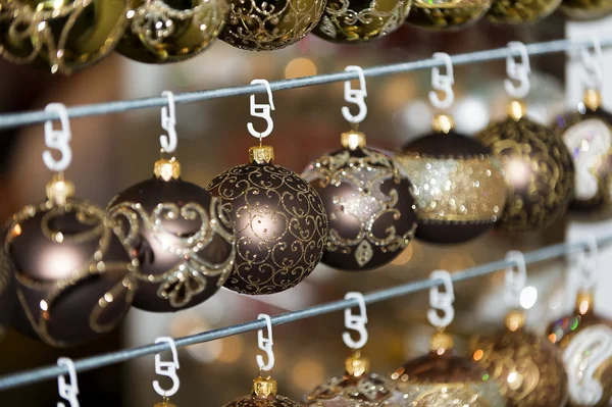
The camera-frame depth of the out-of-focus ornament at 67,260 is 82.5 cm.
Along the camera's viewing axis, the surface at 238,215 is 94.3 cm out.
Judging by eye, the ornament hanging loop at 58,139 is 84.4 cm from the camera.
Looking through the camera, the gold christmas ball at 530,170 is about 113.7 cm away.
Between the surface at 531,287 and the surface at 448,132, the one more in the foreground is the surface at 448,132.
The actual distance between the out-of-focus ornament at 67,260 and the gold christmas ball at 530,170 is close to 44.4 cm.
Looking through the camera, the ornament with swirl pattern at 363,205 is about 100.6 cm away.
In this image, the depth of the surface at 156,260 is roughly 88.4 cm.
